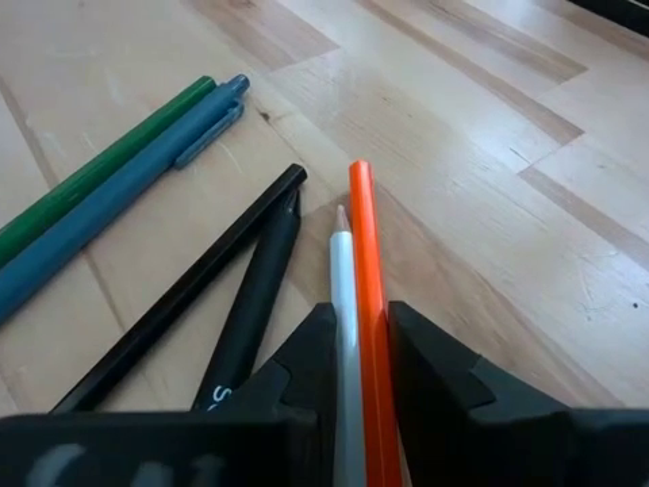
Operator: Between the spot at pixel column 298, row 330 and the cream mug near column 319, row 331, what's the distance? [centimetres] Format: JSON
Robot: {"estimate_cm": null}
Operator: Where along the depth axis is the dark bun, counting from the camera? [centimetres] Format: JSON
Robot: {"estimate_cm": null}
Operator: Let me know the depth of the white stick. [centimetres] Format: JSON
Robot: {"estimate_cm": 9.9}
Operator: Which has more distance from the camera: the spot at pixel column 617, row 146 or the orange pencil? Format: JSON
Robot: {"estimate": "spot at pixel column 617, row 146"}
